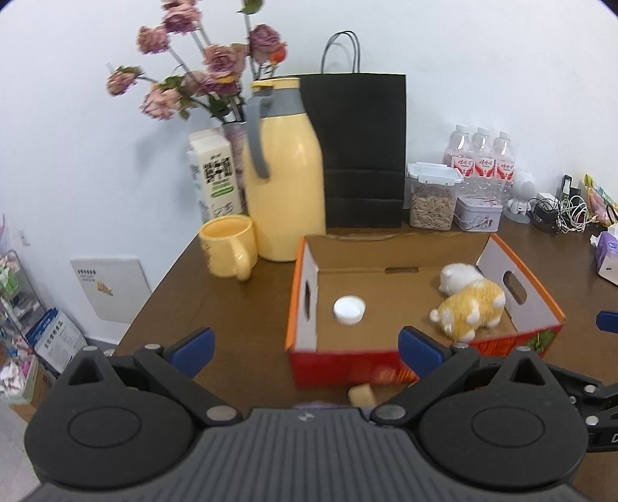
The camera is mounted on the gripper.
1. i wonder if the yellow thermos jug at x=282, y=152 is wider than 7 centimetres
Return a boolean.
true
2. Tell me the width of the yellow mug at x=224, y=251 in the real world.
9.1 centimetres
